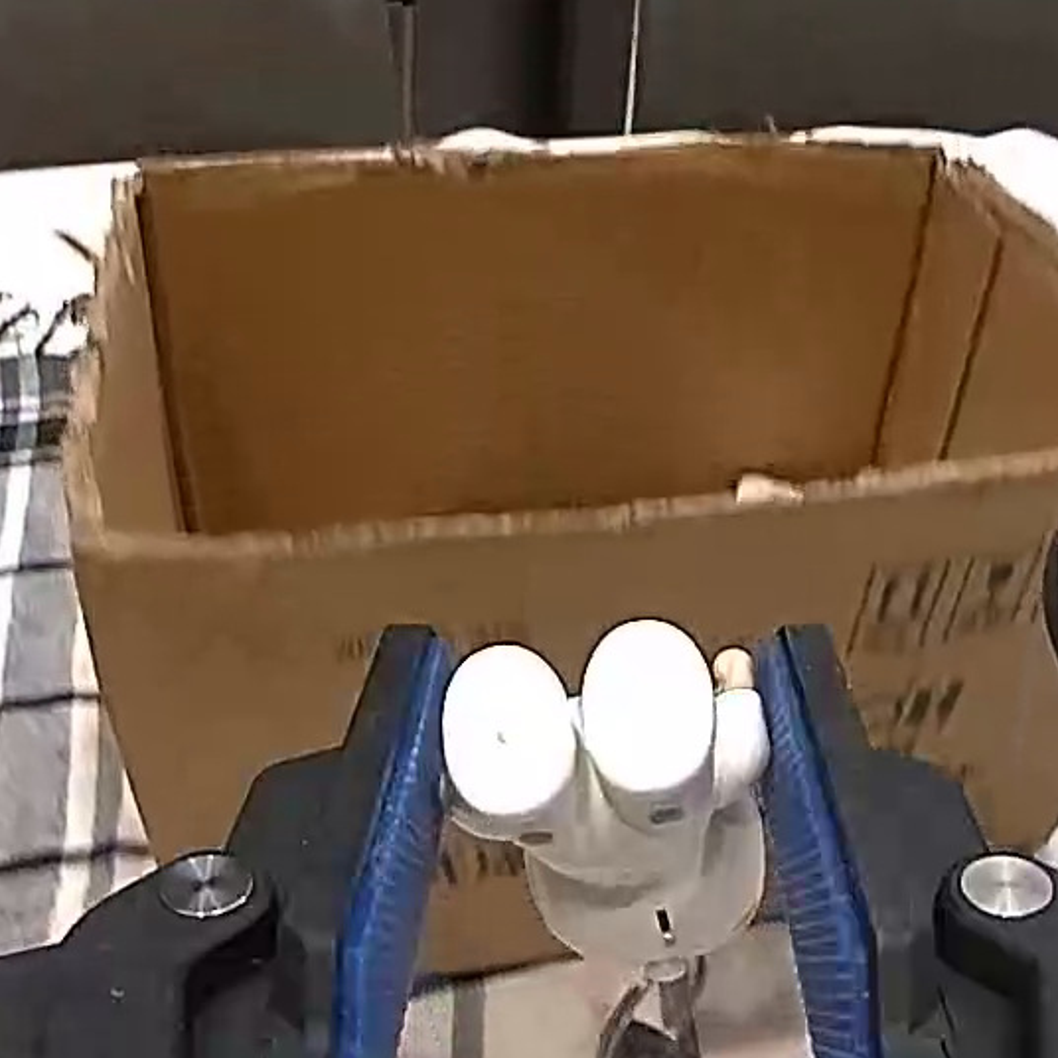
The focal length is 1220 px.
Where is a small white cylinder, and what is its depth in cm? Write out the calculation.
Location: (512, 755)
Edges: (443, 742), (575, 742)
Apparent size = 575 − 443 = 132 px
Real size ≈ 1.2 cm
Distance from the camera = focal length × real size / apparent size = 1220 × 1.2 / 132 = 11.1 cm
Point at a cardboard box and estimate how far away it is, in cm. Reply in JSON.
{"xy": [468, 389], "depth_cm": 34.6}
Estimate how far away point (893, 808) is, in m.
0.089
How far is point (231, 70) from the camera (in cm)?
64.4
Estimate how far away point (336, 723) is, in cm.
20.3
